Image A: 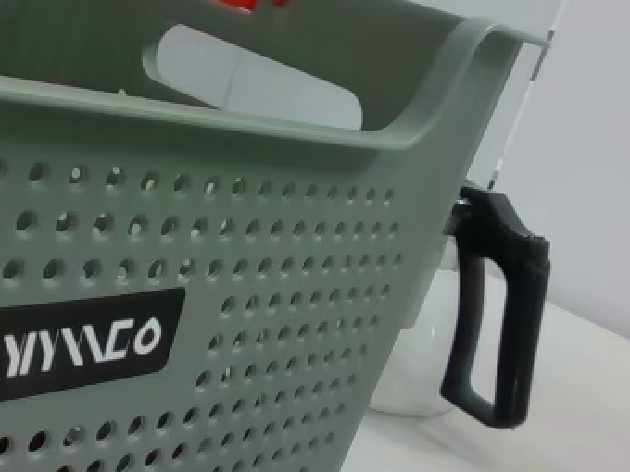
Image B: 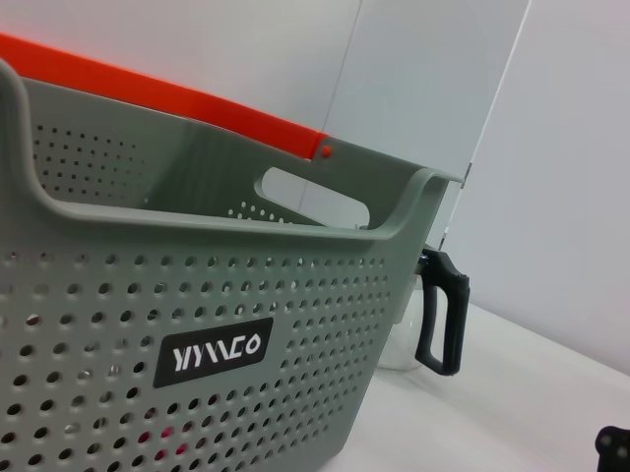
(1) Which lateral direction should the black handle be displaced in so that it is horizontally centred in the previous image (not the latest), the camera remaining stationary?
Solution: left
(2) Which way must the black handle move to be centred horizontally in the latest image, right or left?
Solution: left
